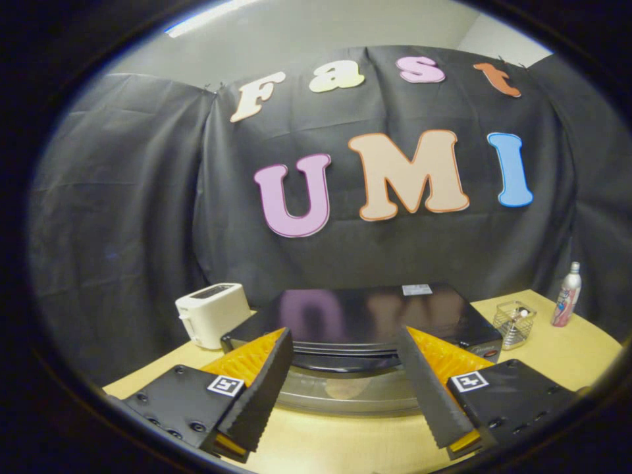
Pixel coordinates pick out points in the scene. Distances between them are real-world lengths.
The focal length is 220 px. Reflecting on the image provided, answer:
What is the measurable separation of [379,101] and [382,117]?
8.6 centimetres

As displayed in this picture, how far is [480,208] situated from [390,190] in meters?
0.30

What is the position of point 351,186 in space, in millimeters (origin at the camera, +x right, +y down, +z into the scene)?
(108, -182, 651)

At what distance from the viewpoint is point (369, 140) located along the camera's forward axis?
612 mm

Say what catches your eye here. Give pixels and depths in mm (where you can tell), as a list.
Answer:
- clear wire-patterned cup [514,322]
- slim bottle [567,295]
- white pop-up toaster [211,316]: 472 mm
- black toaster oven [376,313]: 261 mm
- wooden table [580,359]
- glass door [343,394]

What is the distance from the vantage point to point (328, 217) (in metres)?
0.69

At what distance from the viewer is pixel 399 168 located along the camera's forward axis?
23.33 inches

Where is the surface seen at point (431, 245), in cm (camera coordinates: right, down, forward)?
(35.1, 2.9, 59.2)

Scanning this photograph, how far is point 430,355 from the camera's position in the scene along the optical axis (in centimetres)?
8.6

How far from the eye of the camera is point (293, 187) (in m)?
0.72

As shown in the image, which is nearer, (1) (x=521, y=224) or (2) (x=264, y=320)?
(2) (x=264, y=320)

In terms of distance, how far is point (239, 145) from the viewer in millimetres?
789

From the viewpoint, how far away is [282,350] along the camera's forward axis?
0.373 ft

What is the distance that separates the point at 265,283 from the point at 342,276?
29.9cm

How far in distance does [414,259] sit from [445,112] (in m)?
0.60

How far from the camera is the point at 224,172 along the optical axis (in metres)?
0.81

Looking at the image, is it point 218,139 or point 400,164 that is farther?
point 218,139
